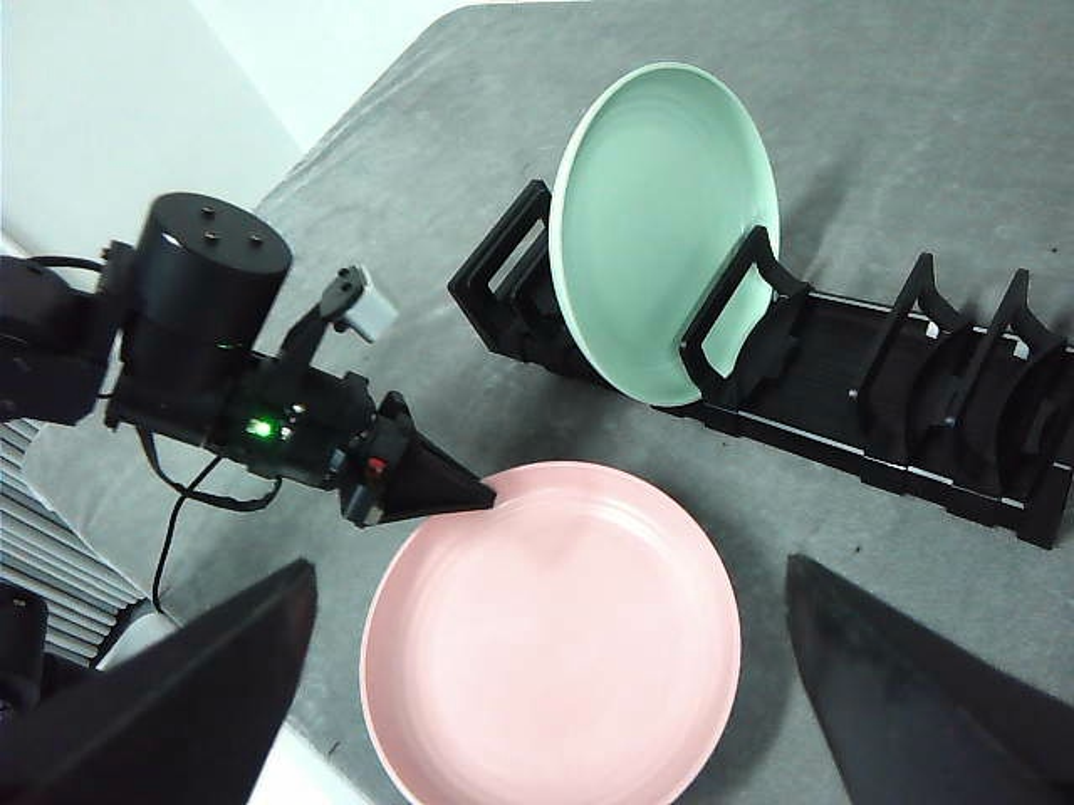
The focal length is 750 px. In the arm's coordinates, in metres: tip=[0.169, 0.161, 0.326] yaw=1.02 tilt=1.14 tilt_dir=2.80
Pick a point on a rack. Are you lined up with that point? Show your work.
Rack: at (907, 410)
Where the gripper would land if lowered straight down: below the image
Gap right in the image: about 0.095 m
Gap up in the image: about 0.216 m
Image right, in the arm's axes = (cos(yaw), sin(yaw)) = (cos(1.02), sin(1.02)) = (0.523, 0.852)
Image up, in the arm's axes = (-sin(yaw), cos(yaw)) = (-0.852, 0.523)
Move = gap right * image right + gap up * image up = 0.095 * (0.523, 0.852) + 0.216 * (-0.852, 0.523) = (-0.134, 0.194) m
Goal = tip + move = (0.169, 0.161) + (-0.134, 0.194) = (0.035, 0.355) m
Distance to move = sqrt((-0.134)^2 + 0.194^2) = 0.236 m
Lined up (within 0.02 m)? 0.236 >= 0.02, so no
